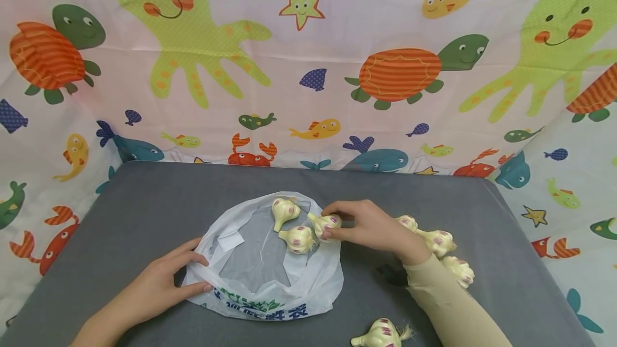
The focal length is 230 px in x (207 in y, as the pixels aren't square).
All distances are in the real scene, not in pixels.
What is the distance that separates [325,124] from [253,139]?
178 millimetres

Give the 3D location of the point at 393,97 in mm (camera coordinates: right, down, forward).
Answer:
(171, -166, 461)

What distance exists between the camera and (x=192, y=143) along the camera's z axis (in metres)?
0.57

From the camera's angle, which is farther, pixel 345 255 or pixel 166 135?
pixel 166 135

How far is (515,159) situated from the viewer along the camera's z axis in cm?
67.4

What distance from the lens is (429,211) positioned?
1.892 feet

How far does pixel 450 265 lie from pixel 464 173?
33.7 centimetres

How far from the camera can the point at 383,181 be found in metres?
0.63

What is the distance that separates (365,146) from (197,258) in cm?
44.7

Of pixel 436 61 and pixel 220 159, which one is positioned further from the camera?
pixel 220 159

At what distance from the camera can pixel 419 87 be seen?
1.473ft

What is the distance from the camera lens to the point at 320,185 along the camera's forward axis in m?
0.60

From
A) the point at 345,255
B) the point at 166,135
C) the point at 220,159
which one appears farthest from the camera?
the point at 220,159

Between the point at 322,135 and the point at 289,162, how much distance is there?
128mm

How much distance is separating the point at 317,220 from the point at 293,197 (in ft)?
0.33

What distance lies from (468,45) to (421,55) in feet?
0.23

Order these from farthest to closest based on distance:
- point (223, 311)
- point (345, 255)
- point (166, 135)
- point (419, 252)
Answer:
point (166, 135), point (345, 255), point (223, 311), point (419, 252)

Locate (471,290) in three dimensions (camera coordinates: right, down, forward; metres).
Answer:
(0.327, 0.257, 0.464)

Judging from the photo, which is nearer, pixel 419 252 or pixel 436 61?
pixel 419 252

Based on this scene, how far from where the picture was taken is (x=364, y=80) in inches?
17.14

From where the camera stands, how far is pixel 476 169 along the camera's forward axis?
64.6 cm

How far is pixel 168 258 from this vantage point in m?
0.40

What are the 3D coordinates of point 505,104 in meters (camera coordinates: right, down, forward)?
(0.406, -0.158, 0.477)
